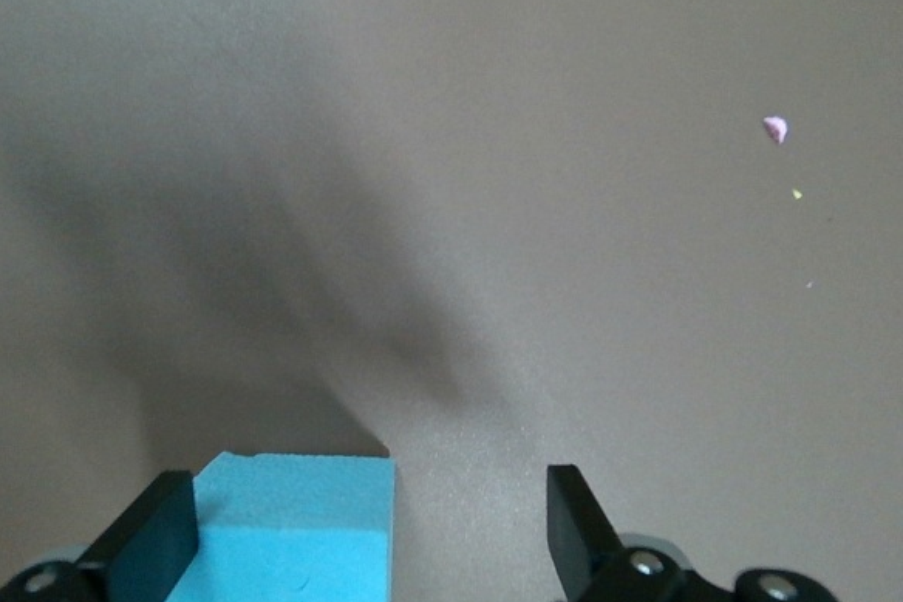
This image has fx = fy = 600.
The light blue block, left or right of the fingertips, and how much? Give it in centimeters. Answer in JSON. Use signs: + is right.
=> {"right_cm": -1.9}
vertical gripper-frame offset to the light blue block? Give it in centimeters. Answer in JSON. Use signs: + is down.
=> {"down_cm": 0.5}
